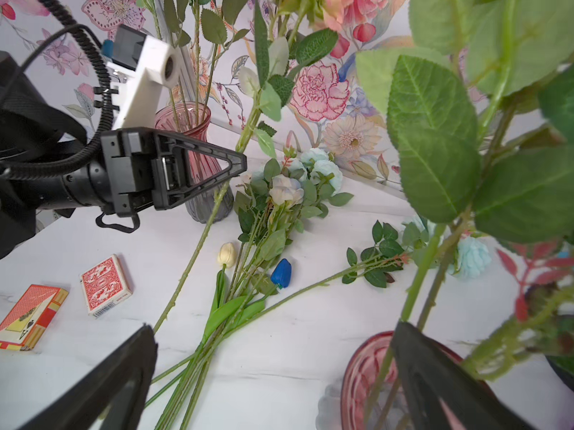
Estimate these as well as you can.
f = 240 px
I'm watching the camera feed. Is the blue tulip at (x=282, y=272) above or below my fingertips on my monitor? The blue tulip at (x=282, y=272) appears above the fingertips in the photo.
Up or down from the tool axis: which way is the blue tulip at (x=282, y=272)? It's down in the gripper's frame.
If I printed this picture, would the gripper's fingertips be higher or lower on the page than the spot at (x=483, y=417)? The gripper's fingertips are higher in the picture.
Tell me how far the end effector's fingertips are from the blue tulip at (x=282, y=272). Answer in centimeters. Looks like 32 centimeters.
